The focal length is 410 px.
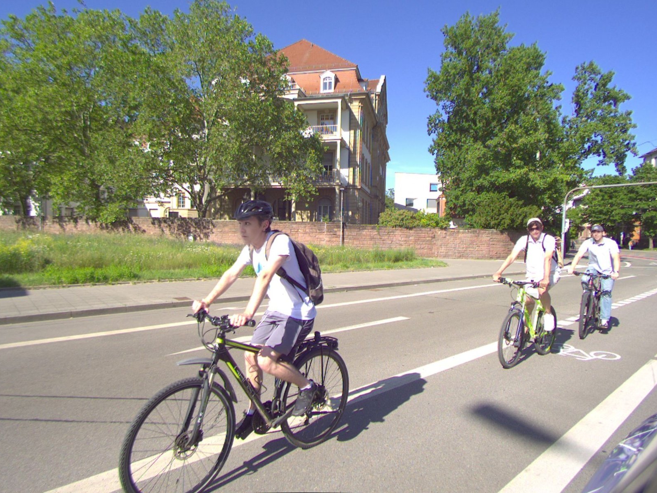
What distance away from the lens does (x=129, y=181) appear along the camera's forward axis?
90.7 feet

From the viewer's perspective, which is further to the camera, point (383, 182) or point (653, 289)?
point (383, 182)

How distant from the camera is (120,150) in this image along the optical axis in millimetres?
29704

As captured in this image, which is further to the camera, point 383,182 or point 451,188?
point 383,182

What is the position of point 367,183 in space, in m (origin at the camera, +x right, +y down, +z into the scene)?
(4.57, -7.16, 48.17)

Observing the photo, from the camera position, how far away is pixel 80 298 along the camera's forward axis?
8574mm

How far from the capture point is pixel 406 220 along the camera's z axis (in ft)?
98.4

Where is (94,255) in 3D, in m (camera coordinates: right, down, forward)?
(-7.07, 0.26, 11.94)

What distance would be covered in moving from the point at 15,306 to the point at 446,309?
29.1 feet

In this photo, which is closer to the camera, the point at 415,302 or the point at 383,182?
the point at 415,302

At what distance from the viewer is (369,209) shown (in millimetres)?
52037

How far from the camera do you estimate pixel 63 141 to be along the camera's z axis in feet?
112

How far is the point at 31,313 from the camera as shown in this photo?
7.09 meters

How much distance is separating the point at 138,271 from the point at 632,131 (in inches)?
1326

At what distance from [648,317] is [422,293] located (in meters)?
5.02

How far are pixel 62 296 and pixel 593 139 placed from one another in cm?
3548

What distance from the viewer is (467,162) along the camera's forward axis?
40.0 m

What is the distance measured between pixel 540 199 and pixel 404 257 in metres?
16.9

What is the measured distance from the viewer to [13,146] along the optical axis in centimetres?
3387

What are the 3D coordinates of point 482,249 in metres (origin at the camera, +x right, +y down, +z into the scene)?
(11.77, 0.26, 32.06)

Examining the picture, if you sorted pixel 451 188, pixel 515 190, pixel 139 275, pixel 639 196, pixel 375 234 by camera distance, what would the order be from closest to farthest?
pixel 139 275 < pixel 375 234 < pixel 515 190 < pixel 451 188 < pixel 639 196

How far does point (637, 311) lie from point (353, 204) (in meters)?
33.2

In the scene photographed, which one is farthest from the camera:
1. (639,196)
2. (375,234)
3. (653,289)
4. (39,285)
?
(639,196)
